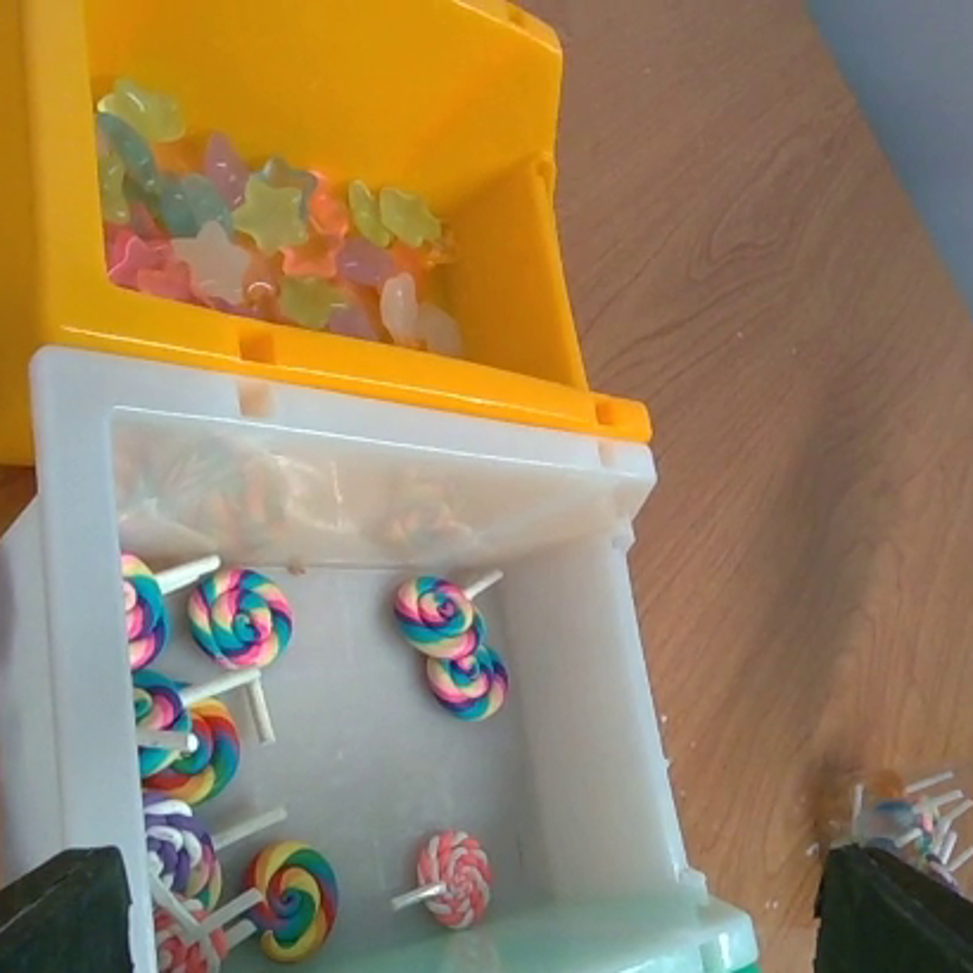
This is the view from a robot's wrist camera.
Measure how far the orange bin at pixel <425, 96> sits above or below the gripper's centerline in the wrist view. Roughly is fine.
Up 84 millimeters
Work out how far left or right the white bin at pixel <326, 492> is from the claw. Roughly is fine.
Left 31 millimeters
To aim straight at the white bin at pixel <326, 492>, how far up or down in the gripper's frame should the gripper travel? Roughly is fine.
Up 6 millimeters
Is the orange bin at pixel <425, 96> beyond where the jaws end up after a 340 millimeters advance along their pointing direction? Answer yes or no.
No
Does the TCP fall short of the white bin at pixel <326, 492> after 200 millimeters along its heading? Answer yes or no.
No
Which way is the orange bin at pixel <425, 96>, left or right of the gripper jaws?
Left
